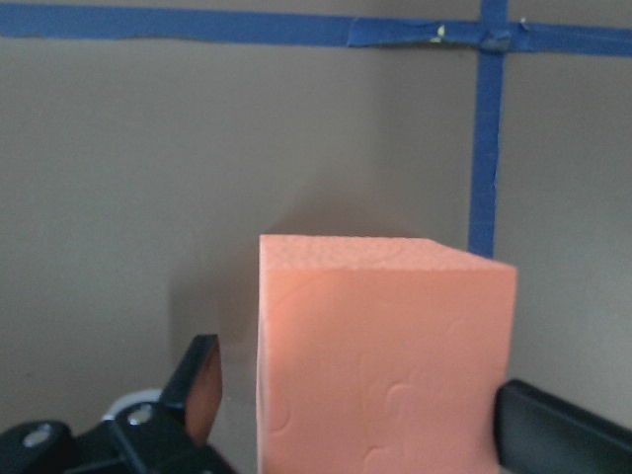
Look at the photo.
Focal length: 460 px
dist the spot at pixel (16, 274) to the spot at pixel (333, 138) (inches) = 4.4
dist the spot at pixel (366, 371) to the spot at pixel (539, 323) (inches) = 4.0
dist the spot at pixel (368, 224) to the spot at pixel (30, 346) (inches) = 4.7
